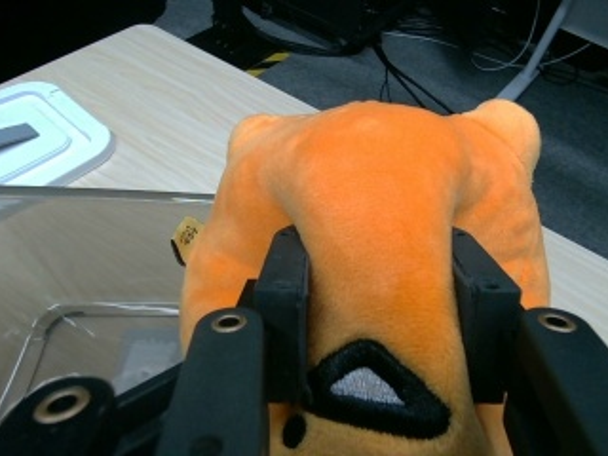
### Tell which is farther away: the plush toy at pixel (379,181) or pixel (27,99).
Pixel (27,99)

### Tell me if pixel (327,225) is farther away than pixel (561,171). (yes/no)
No

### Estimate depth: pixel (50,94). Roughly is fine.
~20 inches

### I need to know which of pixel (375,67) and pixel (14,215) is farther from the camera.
Pixel (375,67)

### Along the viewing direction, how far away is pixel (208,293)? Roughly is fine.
~5 inches

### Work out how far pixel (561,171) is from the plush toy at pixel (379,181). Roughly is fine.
~66 inches

